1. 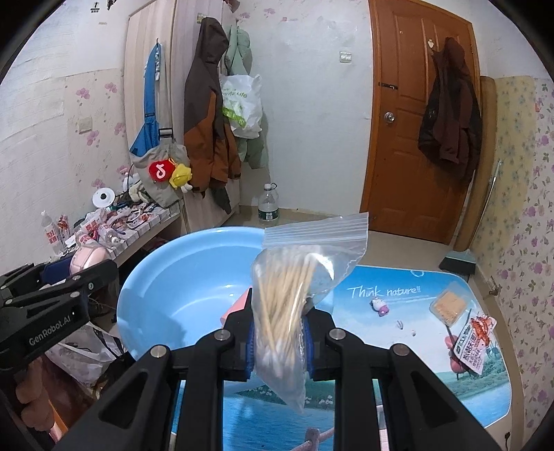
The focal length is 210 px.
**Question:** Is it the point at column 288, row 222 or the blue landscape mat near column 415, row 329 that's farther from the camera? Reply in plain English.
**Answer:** The point at column 288, row 222 is the farther one.

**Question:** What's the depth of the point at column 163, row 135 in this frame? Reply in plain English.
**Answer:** Maybe 81.1 centimeters.

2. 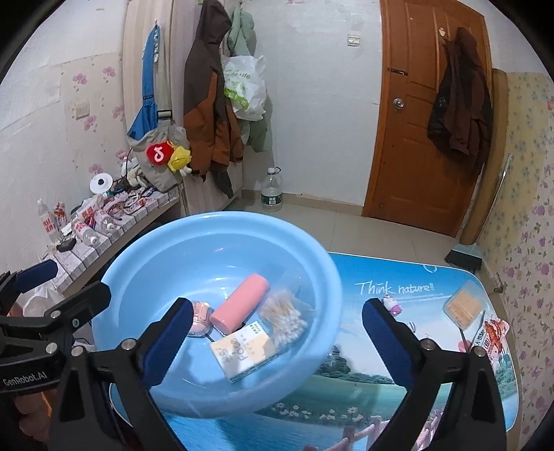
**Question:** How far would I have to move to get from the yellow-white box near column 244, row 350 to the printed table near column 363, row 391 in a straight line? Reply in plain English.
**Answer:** Looks like 14.3 centimeters.

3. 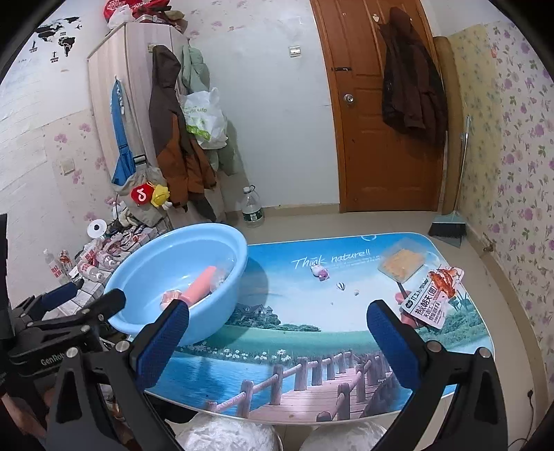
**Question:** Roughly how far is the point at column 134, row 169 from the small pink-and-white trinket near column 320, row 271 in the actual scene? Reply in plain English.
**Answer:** Approximately 105.3 centimeters.

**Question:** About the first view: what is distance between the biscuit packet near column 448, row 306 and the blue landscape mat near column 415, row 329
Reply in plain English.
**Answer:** It comes to 10.3 centimeters.

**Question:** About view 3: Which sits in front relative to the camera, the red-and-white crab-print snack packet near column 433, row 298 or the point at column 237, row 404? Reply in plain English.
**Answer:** The point at column 237, row 404, it seems.

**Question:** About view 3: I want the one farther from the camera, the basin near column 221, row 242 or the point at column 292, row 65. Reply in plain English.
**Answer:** Farther: the point at column 292, row 65

